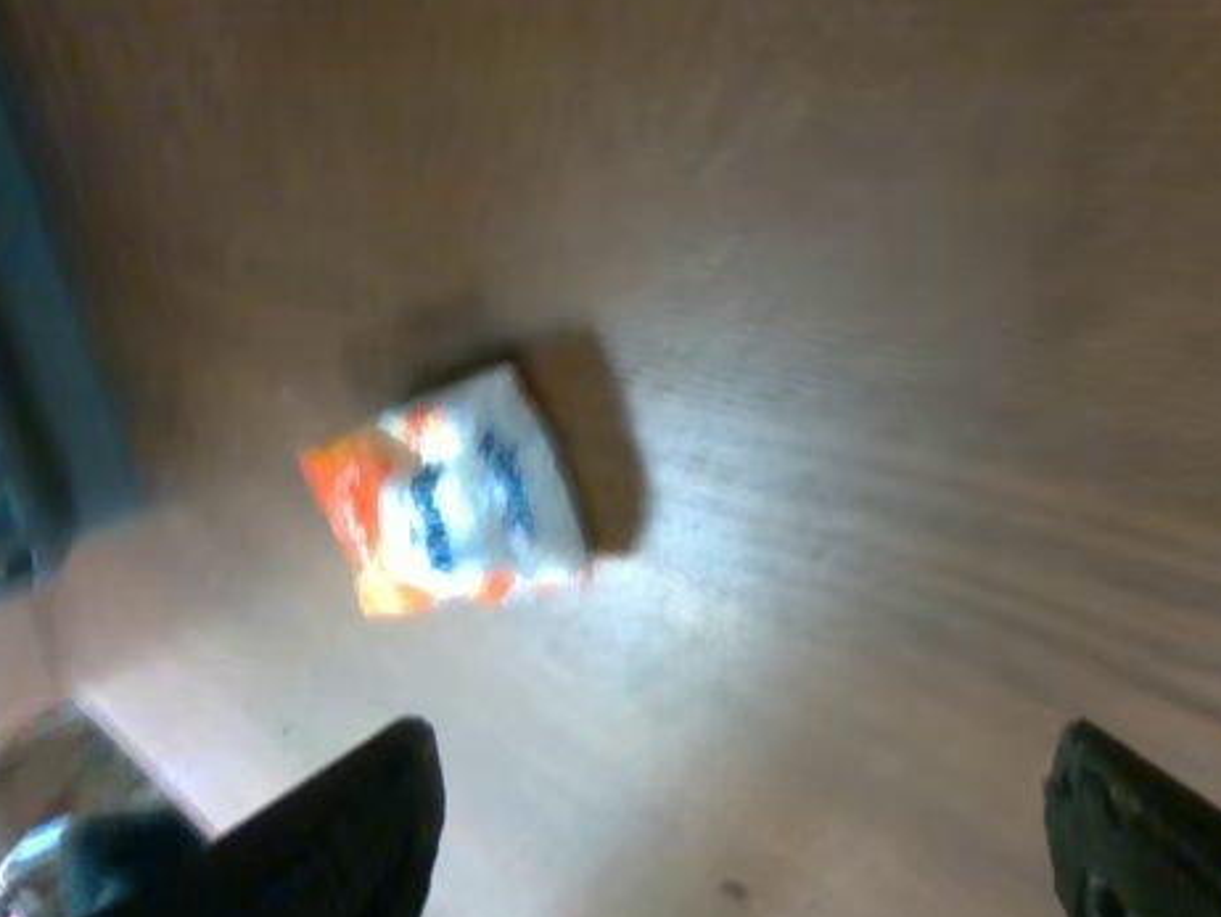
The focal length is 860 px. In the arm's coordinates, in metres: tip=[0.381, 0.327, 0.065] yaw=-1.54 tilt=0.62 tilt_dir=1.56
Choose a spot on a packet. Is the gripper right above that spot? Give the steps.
Packet: pixel (445, 495)
Going straight down, the gripper lands at: (978, 524)
Error right in the image: about -0.110 m
Error up in the image: about -0.015 m, after correcting for the viewing angle (in raw pixels, the point is above the landing spot)
Image right, in the arm's axes = (cos(yaw), sin(yaw)) = (cos(-1.54), sin(-1.54)) = (0.031, -1.000)
Image up, in the arm's axes = (-sin(yaw), cos(yaw)) = (1.000, 0.031)
Move = error right * image right + error up * image up = -0.110 * (0.031, -1.000) + (-0.015) * (1.000, 0.031) = (-0.018, 0.110) m
Goal = tip + move = (0.381, 0.327) + (-0.018, 0.110) = (0.363, 0.437) m
Length of the move = sqrt((-0.018)^2 + 0.110^2) = 0.111 m
Lined up (within 0.02 m)? 0.111 >= 0.02, so no
